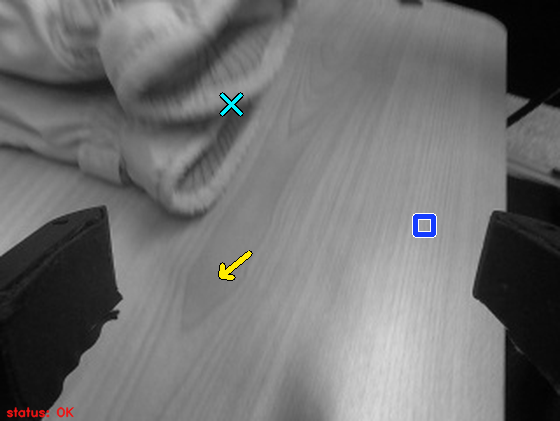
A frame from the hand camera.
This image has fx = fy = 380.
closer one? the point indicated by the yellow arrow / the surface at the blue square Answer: point indicated by the yellow arrow
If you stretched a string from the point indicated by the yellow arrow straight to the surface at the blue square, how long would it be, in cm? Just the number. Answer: 10.9
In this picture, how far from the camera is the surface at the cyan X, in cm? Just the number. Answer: 15.1
